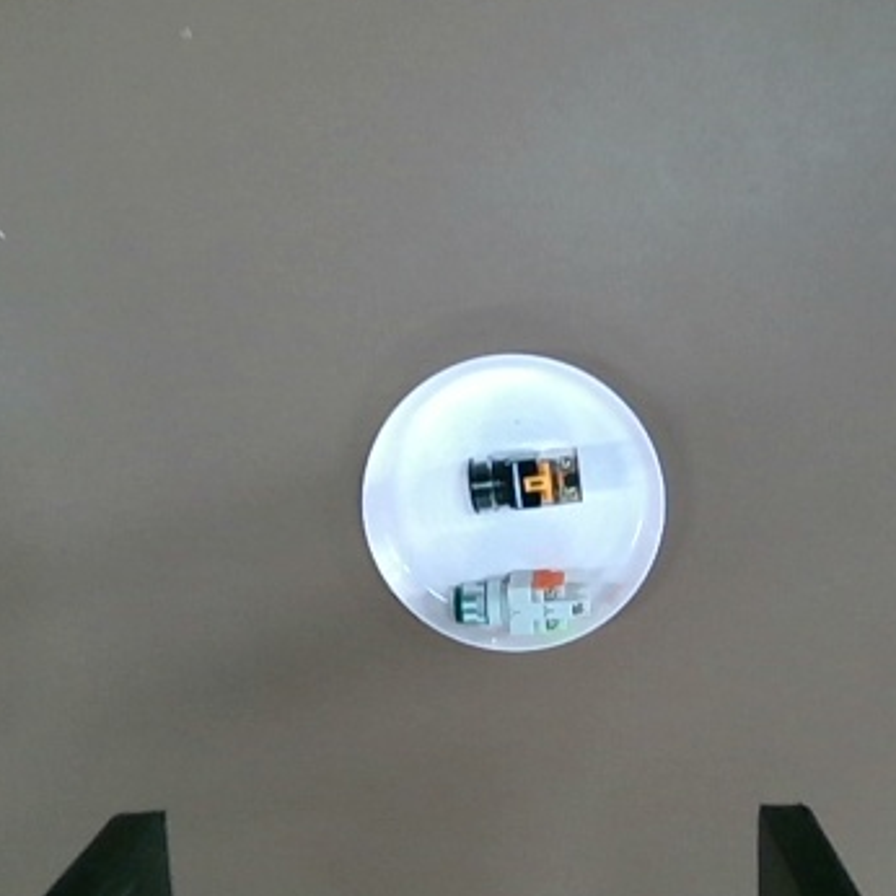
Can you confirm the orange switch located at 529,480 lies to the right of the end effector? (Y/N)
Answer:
Y.
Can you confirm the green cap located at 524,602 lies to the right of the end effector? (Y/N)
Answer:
Y.
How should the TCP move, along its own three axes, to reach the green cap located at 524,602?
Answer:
12 millimetres to the right; 75 millimetres down; 434 millimetres forward.
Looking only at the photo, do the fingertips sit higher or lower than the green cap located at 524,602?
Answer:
Lower.
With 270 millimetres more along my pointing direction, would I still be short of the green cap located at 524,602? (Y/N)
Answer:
Y.
